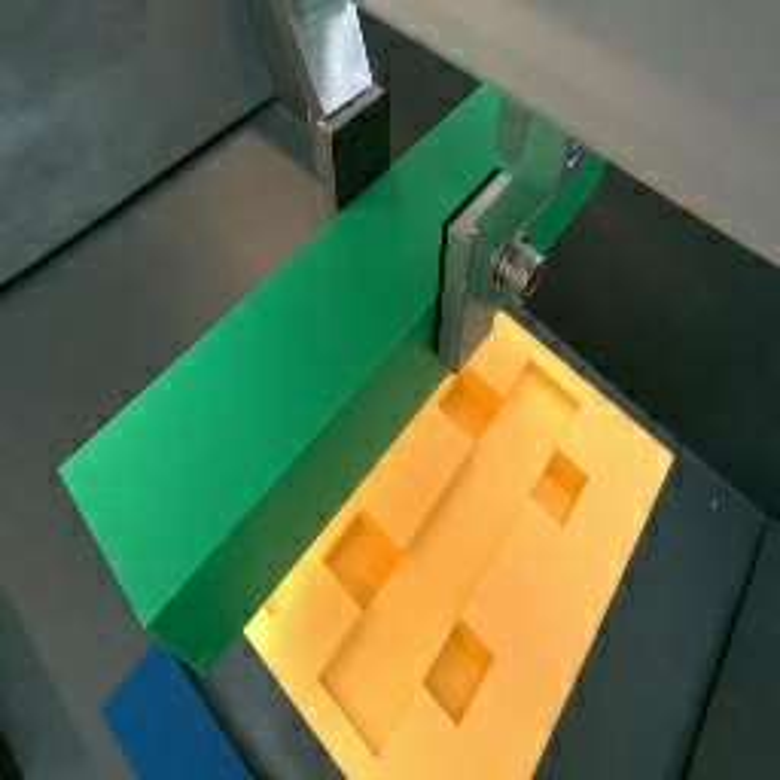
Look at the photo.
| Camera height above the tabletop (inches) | 12.2 |
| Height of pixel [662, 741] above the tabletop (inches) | 0.0 |
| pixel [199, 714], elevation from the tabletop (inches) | 1.4 |
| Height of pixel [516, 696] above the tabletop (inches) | 2.1 |
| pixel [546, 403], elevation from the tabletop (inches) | 1.7 |
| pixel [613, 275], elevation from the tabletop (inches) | 2.8 |
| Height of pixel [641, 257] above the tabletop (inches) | 3.5 |
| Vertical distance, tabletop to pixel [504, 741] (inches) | 2.1 |
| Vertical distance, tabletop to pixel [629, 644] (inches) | 0.0 |
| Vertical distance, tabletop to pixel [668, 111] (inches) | 11.0 |
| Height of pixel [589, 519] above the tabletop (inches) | 2.1 |
